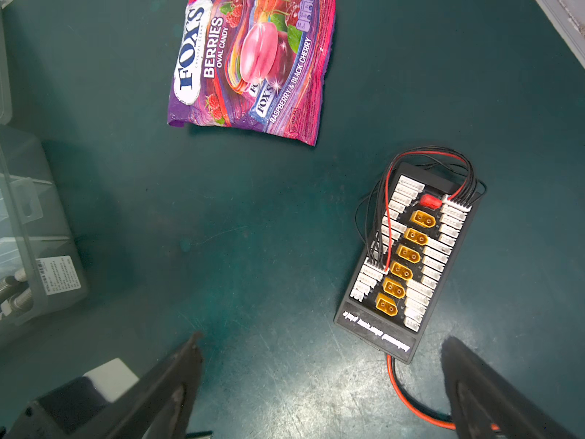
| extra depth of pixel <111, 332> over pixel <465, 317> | 10 cm |
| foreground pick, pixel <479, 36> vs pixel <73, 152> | Pixel <479, 36> |
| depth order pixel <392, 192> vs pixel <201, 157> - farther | Pixel <201, 157> |
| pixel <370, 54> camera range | 22 cm |
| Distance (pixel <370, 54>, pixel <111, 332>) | 37 cm |
